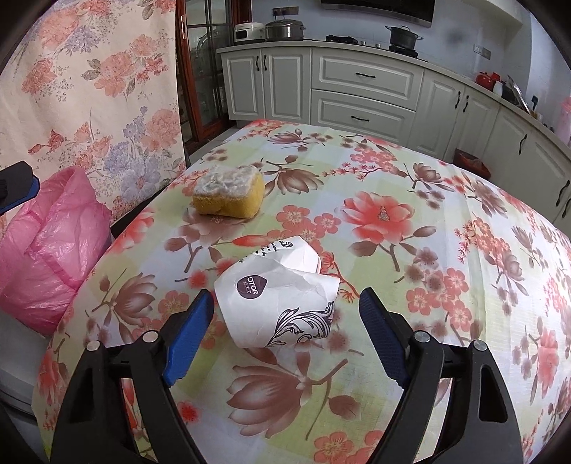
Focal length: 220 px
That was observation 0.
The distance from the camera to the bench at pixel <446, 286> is 5.9 inches.
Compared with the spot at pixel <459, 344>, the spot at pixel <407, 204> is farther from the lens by 4.0 inches.
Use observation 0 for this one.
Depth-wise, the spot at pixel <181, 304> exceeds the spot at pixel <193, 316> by 2.6 inches.
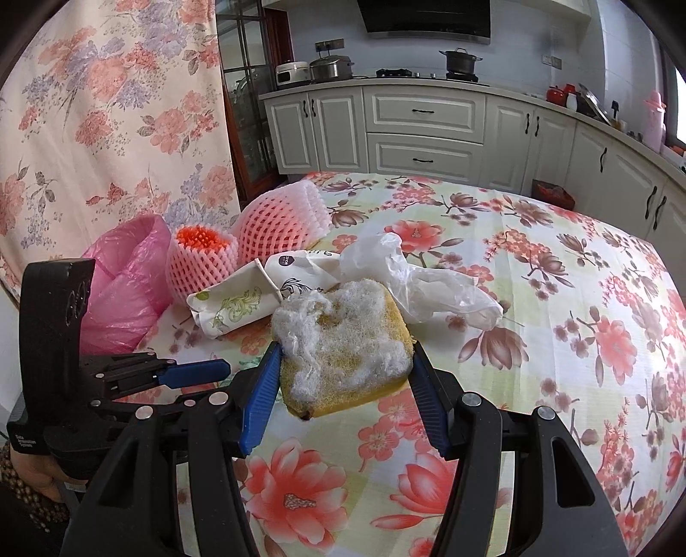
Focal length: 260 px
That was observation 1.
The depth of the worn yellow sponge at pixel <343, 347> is 4.3 inches.
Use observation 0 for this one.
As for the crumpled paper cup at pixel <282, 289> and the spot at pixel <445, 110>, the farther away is the spot at pixel <445, 110>.
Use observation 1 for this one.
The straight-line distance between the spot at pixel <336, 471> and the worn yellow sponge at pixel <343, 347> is 4.3 inches.
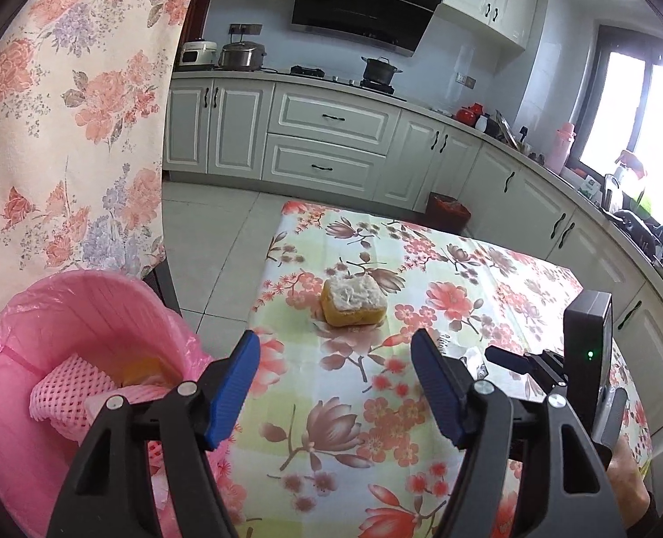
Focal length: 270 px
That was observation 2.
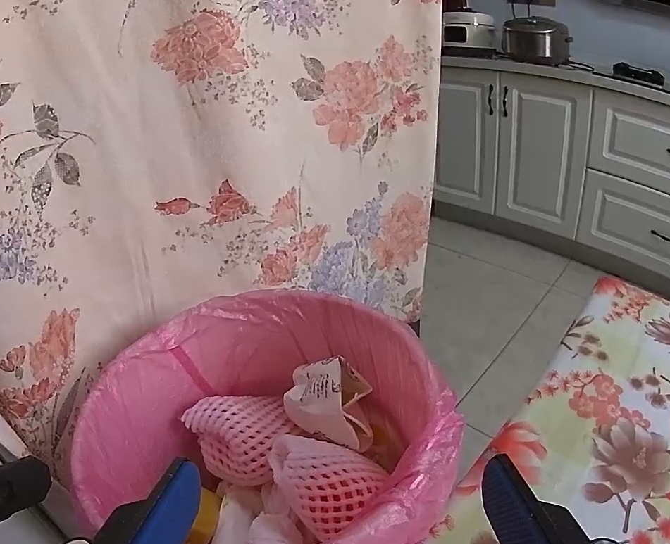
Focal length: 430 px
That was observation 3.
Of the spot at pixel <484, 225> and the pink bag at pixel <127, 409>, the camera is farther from the spot at pixel <484, 225>.
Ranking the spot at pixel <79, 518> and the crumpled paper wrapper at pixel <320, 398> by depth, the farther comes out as the crumpled paper wrapper at pixel <320, 398>.
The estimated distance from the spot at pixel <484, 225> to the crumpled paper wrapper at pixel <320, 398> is 68.9 inches.
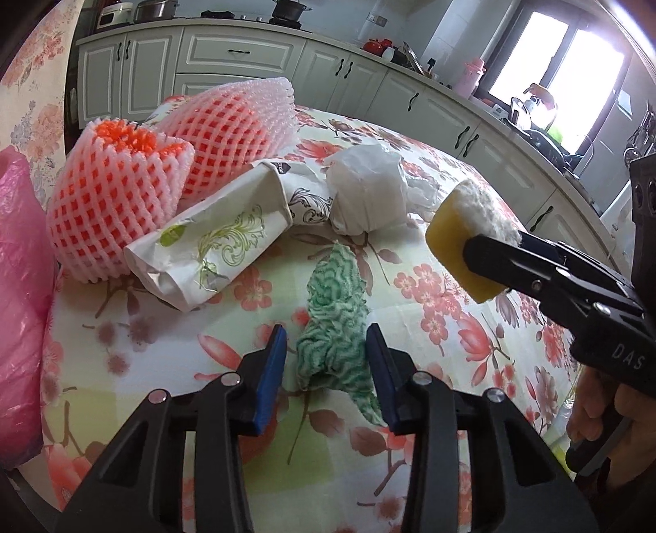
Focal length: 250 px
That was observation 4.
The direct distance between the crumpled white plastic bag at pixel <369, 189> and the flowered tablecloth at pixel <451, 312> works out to 5.1 inches.
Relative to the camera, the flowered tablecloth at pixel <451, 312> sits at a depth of 8.1 inches.
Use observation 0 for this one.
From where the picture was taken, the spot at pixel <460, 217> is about 8.0 inches away.
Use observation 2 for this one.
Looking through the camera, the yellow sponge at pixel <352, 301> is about 10.9 inches away.
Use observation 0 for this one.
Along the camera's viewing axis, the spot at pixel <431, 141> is 45.9 inches out.
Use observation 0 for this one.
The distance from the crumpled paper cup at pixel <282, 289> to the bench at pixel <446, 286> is 5.8 inches.
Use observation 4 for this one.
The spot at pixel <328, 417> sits 4.9 inches from the camera.
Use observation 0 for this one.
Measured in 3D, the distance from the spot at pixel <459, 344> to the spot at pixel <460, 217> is 6.2 inches.
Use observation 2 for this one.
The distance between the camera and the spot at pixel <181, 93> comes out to 47.7 inches.
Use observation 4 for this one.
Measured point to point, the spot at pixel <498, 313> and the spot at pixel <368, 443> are 8.3 inches apart.
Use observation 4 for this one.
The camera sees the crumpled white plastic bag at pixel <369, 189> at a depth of 7.2 inches.
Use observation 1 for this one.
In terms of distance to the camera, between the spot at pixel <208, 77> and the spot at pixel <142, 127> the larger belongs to the spot at pixel <208, 77>.
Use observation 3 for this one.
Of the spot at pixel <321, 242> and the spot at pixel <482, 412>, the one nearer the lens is the spot at pixel <321, 242>.
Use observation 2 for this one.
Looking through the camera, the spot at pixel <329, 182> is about 65.1 inches away.
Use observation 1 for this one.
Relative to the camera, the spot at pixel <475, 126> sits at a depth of 47.0 inches.
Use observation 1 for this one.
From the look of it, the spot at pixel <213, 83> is 19.0 inches from the camera.
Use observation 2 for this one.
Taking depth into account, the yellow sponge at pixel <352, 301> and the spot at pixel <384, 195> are 61.1 inches apart.
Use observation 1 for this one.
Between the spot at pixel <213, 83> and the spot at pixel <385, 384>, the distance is 30.4 inches.
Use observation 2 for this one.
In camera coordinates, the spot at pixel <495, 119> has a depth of 52.7 inches.
